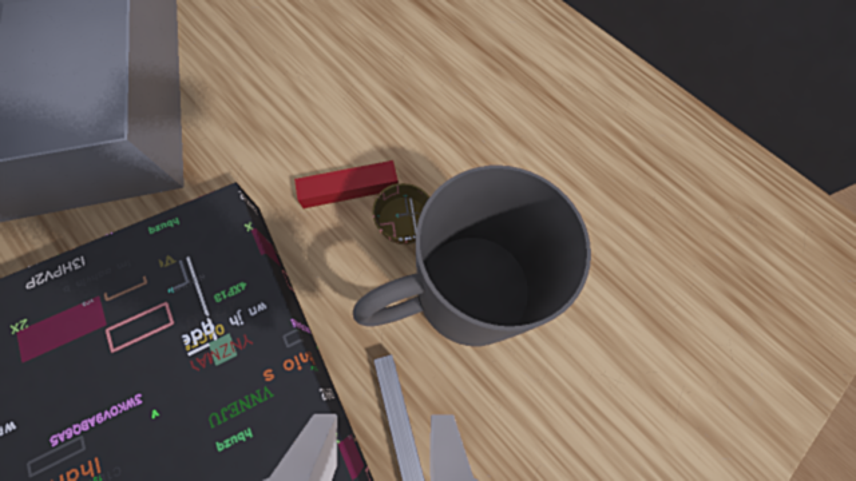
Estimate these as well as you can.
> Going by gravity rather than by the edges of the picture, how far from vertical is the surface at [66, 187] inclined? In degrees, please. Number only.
0
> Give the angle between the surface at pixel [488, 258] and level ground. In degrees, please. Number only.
0
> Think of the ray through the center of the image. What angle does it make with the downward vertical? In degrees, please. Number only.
20
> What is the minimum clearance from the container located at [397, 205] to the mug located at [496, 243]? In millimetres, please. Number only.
10
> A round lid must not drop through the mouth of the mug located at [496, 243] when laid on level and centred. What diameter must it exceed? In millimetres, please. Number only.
75
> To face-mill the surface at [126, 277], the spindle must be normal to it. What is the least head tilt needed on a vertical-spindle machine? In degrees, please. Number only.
0
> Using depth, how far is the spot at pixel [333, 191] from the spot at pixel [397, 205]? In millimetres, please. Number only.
46
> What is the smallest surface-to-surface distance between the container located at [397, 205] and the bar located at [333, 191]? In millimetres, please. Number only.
4
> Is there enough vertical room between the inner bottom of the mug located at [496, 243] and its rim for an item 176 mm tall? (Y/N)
N
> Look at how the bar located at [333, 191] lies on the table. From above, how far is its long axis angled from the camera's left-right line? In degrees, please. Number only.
14
